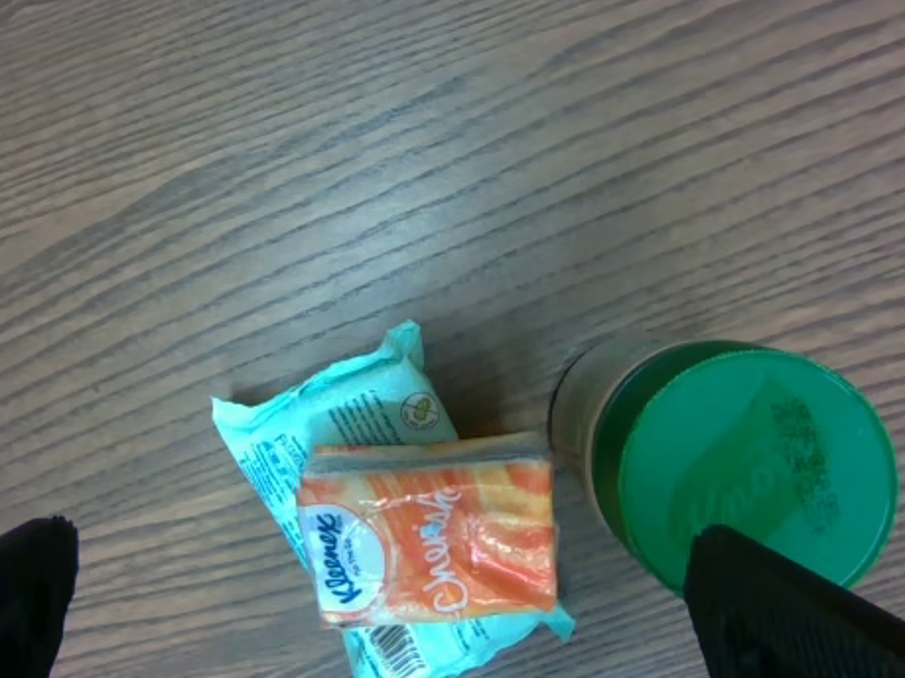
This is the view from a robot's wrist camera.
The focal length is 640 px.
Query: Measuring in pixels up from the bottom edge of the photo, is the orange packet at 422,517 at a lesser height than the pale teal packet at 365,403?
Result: yes
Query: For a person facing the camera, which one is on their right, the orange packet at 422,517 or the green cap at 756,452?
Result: the orange packet
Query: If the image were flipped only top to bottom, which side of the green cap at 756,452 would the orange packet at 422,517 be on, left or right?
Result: left
